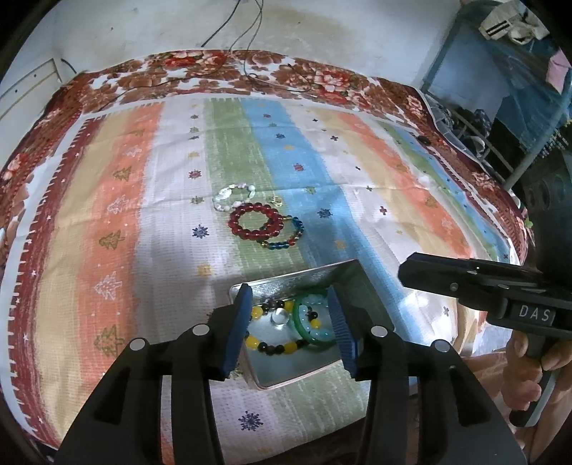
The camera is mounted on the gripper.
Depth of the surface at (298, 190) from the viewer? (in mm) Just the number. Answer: 367
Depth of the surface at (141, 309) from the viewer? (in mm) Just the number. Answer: 190
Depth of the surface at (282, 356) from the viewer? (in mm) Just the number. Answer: 209
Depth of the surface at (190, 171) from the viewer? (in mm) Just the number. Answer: 331
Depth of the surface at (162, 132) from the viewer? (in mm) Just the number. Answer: 378
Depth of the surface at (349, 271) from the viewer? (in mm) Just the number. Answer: 238
